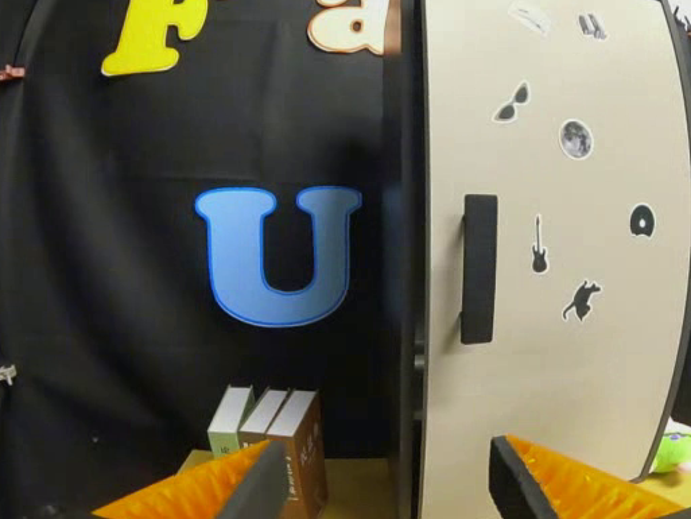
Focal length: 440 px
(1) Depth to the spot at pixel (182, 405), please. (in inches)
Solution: 33.2 in, roughly.
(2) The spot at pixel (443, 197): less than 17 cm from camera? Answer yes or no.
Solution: No.
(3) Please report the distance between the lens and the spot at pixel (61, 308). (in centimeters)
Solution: Its depth is about 75.1 cm.
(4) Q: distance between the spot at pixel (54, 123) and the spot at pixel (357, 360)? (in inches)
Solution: That's roughly 33.8 in.
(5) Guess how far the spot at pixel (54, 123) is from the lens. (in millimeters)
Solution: 707 mm, roughly.
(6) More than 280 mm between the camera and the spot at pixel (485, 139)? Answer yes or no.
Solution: Yes.
